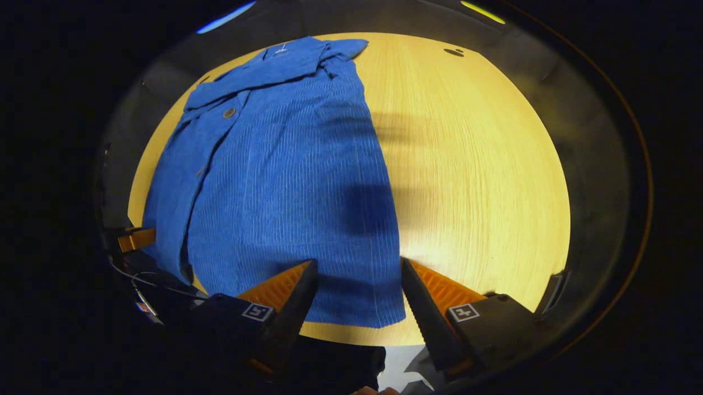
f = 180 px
So how far away from us is pixel <295, 243> in this picture in inches?
approx. 5.3 inches
Measure the straight-line distance from pixel <295, 243> to pixel <353, 312>. Give it in inches.
approx. 3.2 inches
how far away is pixel <440, 285> from pixel <316, 288>
Give it in inches.
approx. 3.7 inches
For the log: distance between pixel <436, 278> and pixel <488, 146> in inches?
approx. 6.7 inches
Where along the depth axis is pixel <488, 146>, counting from the camera in inches?
approx. 5.9 inches
Compute the depth of pixel <299, 211> in camera coordinates. Give it in inches.
approx. 5.5 inches
From the camera's viewpoint, is pixel <316, 288> closer in than pixel <440, 285>? Return a boolean.
false
What's the depth of pixel <436, 278> in this frame in inches?
approx. 4.1 inches
